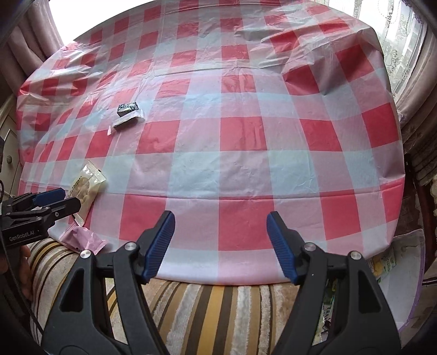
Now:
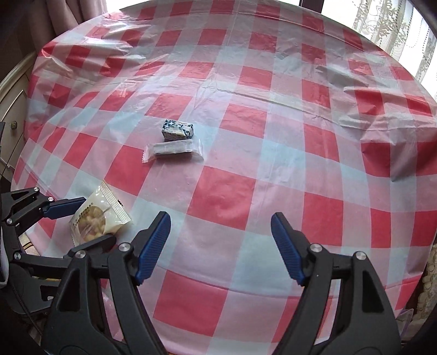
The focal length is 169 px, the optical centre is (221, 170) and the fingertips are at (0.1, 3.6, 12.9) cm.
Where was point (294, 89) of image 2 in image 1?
[215, 55]
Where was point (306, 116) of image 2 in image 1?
[224, 71]
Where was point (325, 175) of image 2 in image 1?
[241, 103]
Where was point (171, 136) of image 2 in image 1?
[123, 113]
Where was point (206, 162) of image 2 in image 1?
[146, 121]
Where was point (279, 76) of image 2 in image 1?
[202, 50]
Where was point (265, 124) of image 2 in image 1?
[188, 85]
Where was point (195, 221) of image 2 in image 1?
[141, 156]
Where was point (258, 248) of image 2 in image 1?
[185, 161]
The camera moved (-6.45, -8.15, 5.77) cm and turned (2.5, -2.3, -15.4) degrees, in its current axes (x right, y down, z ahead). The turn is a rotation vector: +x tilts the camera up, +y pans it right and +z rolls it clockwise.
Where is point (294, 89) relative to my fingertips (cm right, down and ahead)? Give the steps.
In image 1: (215, 55)
Lens distortion: too large to triangulate
Depth ≈ 24.6 cm
Right of the camera ≈ 12.5 cm
Down from the camera ≈ -13.9 cm
Offset = (right, down, depth) − fingertips = (12.5, -13.9, 24.6) − (0.1, 3.6, 12.9) = (12.4, -17.5, 11.7) cm
Between the fingers? no
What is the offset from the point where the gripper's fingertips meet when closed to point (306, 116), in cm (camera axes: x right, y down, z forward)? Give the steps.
In image 1: (224, 71)
Lens distortion: too large to triangulate
Depth ≈ 22.2 cm
Right of the camera ≈ 12.8 cm
Down from the camera ≈ -8.0 cm
Offset = (right, down, depth) − fingertips = (12.8, -8.0, 22.2) − (0.1, 3.6, 12.9) = (12.7, -11.6, 9.3) cm
Between the fingers? no
